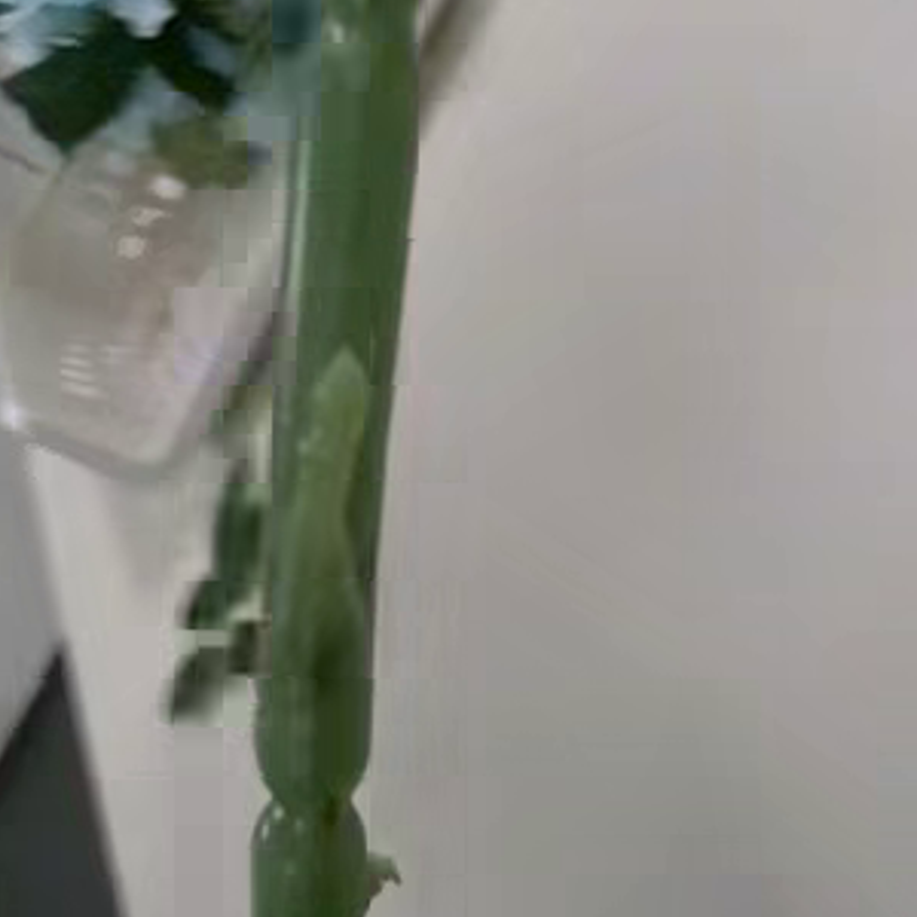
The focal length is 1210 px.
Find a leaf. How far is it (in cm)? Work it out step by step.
Position in the image: (68, 99)
Edge pixels: (32, 120), (142, 44)
Span in the image = sqrt((142 - 32)^2 + (120 - 44)^2) = 134 px
Actual span: about 7.6 cm
Depth = focal length * actual span / span in the image = 1210 * 7.6 / 134 = 68.6 cm
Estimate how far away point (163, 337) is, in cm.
83.2
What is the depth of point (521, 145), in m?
0.537
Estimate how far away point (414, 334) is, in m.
0.560
